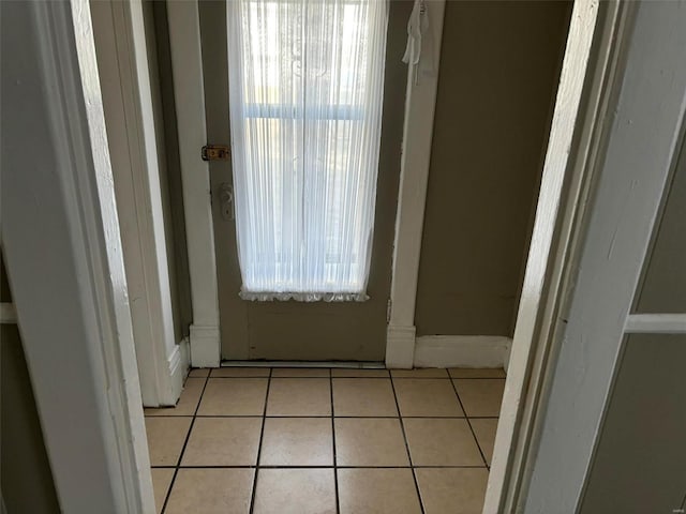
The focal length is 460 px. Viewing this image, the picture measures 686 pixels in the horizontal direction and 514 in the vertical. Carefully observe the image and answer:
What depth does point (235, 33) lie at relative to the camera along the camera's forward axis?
1.75 metres

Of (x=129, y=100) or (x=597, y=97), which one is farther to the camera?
(x=129, y=100)

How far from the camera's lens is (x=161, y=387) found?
1.93 meters

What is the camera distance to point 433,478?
5.45ft

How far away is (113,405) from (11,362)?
0.18m

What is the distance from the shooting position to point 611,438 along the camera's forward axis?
86 cm

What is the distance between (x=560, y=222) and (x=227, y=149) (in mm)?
1498

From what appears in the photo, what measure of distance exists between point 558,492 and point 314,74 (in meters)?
1.56

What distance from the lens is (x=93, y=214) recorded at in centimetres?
71

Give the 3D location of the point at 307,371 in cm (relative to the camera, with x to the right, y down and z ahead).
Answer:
(-18, 56, 226)

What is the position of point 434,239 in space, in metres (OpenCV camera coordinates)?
(0.41, -0.08, 2.09)

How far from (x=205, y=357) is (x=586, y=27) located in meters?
2.03

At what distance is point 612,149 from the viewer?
0.66 m

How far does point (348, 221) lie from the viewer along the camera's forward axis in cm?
201

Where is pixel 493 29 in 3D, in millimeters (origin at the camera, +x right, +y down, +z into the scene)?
(594, -899, 1823)

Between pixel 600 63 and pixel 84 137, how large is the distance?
748 mm

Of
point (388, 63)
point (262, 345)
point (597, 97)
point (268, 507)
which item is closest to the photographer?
point (597, 97)

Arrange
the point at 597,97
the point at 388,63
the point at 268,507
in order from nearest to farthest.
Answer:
the point at 597,97 → the point at 268,507 → the point at 388,63

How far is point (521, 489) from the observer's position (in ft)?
2.97

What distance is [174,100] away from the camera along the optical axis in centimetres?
184

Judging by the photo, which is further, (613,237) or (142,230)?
(142,230)

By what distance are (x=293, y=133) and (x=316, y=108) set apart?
136 millimetres

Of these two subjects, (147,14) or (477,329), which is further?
(477,329)
